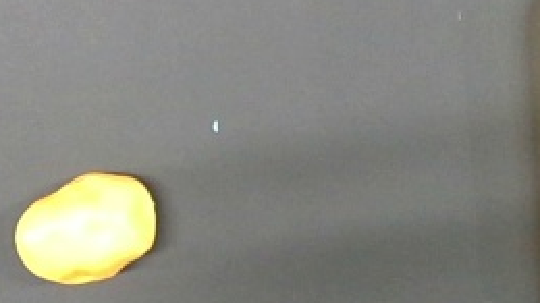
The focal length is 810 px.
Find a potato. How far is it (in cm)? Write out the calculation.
Pixel: (88, 229)
Endpoints: (26, 267), (151, 194)
Size in the image = √((151 − 26)² + (267 − 194)²) = 145 px
Physical size ≈ 9.6 cm
Distance from the camera = focal length × physical size / size in the image = 810 × 9.6 / 145 = 53.6 cm
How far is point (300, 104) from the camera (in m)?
0.548
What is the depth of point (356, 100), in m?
0.547
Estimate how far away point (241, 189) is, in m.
0.560
